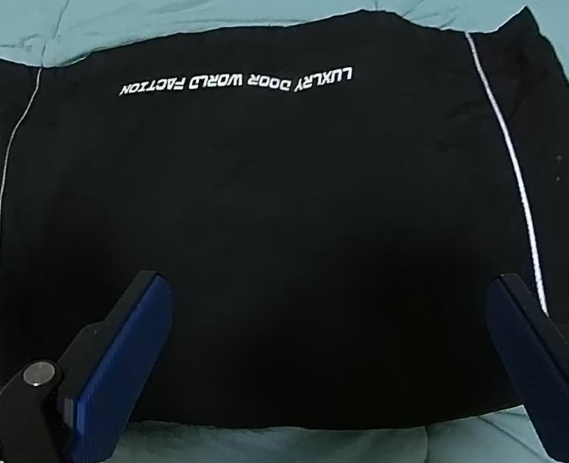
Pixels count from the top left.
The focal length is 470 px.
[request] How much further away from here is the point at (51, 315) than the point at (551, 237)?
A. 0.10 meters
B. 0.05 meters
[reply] B. 0.05 meters
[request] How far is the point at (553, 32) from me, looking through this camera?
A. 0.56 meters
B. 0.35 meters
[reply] B. 0.35 meters
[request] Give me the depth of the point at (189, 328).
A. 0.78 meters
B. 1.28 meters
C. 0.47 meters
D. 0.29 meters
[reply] D. 0.29 meters
